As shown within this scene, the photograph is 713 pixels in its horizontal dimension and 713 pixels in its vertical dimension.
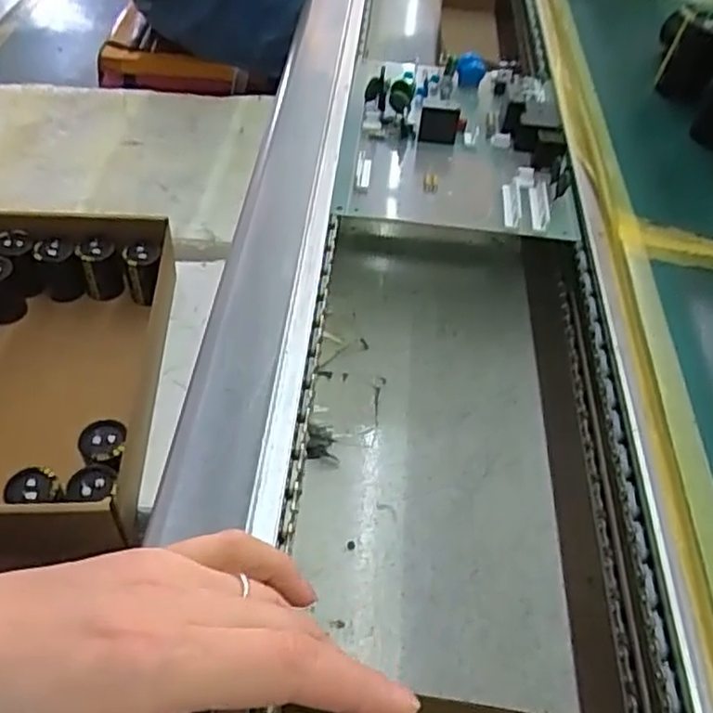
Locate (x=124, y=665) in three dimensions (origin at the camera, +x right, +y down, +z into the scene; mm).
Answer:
(-57, 76, 174)

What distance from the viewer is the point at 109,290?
2.175 ft

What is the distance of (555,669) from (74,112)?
81.3 cm

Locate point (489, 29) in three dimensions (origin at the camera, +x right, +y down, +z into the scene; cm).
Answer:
(16.2, -39.8, 85.7)

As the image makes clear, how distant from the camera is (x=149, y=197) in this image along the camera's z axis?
77.5 cm

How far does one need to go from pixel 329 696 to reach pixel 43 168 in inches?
29.56

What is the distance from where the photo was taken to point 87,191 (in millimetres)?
781

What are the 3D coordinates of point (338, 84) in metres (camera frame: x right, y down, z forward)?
(-0.012, -0.183, 0.475)

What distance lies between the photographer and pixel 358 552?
14.89 inches

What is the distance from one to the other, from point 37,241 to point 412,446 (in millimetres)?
416

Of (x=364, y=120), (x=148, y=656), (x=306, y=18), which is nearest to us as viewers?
(x=148, y=656)

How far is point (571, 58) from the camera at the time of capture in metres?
0.524

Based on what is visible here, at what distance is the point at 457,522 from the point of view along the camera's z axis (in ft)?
1.297

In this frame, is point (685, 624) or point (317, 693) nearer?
point (317, 693)

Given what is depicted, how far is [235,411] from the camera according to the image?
0.961 ft

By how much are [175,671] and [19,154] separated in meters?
0.769

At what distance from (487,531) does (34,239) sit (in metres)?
0.489

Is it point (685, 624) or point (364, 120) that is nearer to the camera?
point (685, 624)

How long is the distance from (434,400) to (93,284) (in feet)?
1.205

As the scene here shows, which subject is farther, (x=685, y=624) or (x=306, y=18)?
(x=306, y=18)

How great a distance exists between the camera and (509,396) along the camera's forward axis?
1.505ft

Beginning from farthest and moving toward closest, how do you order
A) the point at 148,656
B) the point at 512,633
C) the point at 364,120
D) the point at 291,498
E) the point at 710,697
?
the point at 364,120
the point at 512,633
the point at 291,498
the point at 710,697
the point at 148,656

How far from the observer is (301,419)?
31.3cm
